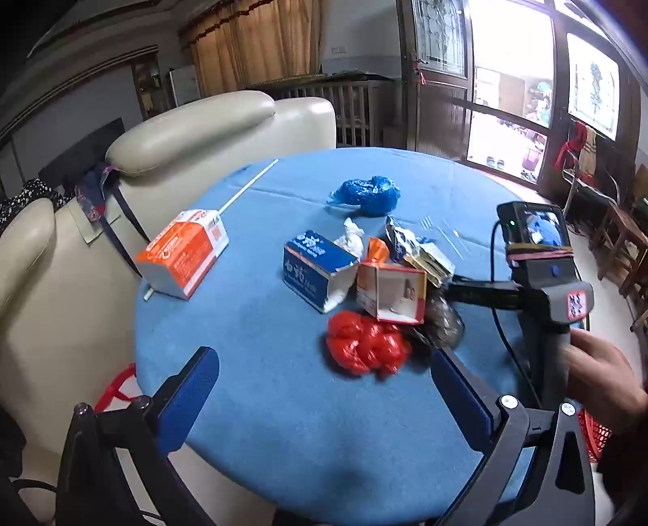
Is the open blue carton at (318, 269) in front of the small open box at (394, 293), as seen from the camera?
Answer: No
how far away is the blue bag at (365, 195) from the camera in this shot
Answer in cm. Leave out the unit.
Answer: 38.4
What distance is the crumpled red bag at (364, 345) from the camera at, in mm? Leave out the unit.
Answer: 207
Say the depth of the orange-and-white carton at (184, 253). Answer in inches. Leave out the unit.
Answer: 11.9
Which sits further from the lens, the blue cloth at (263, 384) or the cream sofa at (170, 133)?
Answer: cream sofa
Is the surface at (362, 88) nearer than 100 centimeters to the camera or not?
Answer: No
